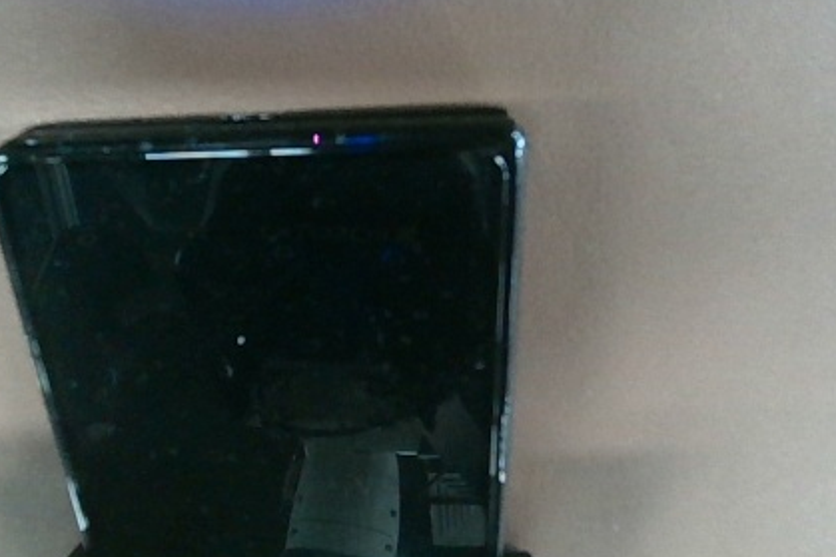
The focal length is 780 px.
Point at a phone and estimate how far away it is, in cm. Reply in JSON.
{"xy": [266, 298], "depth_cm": 10.9}
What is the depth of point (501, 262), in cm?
10.6
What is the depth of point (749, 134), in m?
0.109
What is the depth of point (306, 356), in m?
0.113
